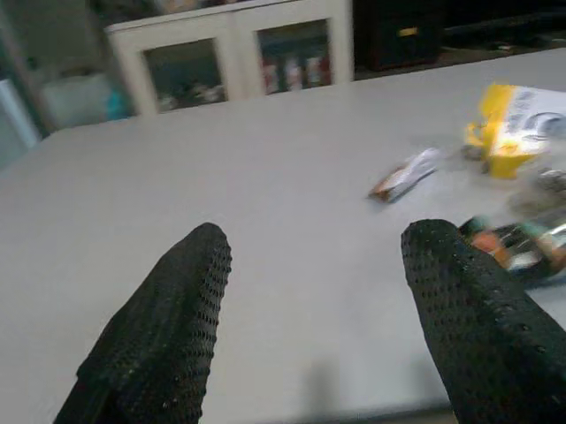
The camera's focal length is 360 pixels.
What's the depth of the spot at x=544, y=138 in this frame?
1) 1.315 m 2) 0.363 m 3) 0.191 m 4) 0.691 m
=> 2
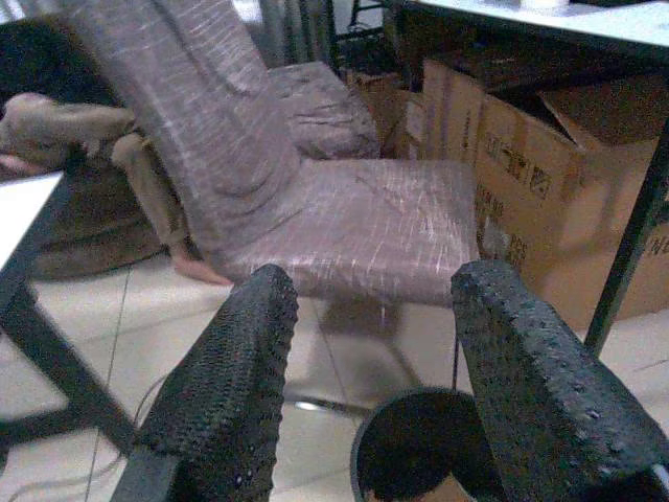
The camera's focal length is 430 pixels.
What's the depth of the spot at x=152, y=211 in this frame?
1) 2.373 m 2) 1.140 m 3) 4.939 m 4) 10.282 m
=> 2
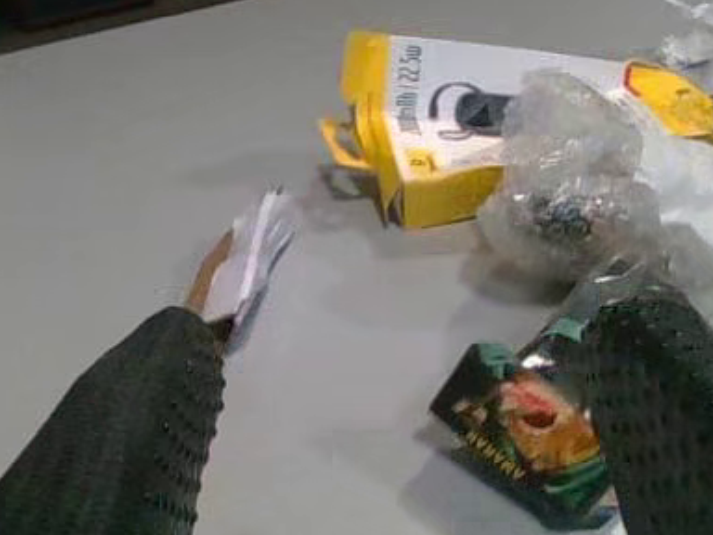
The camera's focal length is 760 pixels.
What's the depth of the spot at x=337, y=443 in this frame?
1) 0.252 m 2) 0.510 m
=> 1
